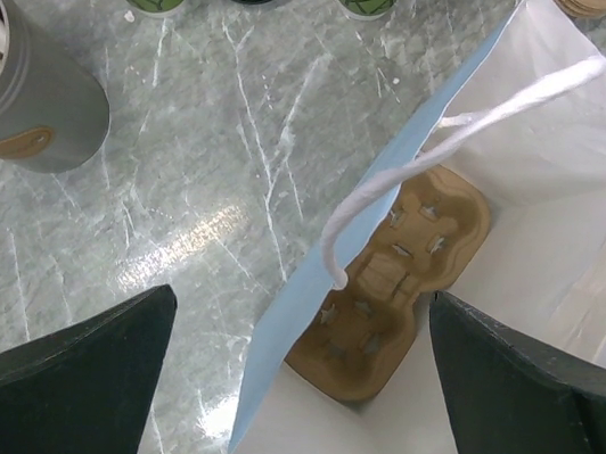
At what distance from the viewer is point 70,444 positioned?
3.48 inches

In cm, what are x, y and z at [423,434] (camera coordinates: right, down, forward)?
(7.5, 12.9, 26.8)

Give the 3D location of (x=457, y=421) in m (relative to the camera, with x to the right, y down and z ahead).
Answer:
(0.042, 0.053, 0.116)

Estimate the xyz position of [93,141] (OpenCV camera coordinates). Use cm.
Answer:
(-18.5, -7.5, 40.2)

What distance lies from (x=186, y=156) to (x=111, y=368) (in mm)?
338

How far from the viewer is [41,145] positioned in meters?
0.34

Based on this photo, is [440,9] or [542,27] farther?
[440,9]

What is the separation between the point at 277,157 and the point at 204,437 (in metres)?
0.27

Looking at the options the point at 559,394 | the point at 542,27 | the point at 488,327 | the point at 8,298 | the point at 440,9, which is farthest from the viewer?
the point at 440,9

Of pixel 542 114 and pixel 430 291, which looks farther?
pixel 430 291

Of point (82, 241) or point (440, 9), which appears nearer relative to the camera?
point (82, 241)

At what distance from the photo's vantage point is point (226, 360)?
0.41m

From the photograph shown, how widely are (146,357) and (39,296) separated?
0.34 m

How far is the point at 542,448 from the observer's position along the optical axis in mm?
72

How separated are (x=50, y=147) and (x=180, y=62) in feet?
0.47

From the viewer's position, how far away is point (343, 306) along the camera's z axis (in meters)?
0.40

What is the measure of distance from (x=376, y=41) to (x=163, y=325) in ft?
1.27

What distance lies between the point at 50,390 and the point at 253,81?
387mm

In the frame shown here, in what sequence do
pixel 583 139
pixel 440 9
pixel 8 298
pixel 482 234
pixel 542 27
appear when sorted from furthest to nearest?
1. pixel 440 9
2. pixel 8 298
3. pixel 482 234
4. pixel 583 139
5. pixel 542 27

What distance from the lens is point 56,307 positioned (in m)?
0.41

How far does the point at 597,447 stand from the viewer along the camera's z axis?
0.06 m

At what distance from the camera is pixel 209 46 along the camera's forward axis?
43.0 cm

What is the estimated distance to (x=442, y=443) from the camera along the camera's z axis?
24.5cm
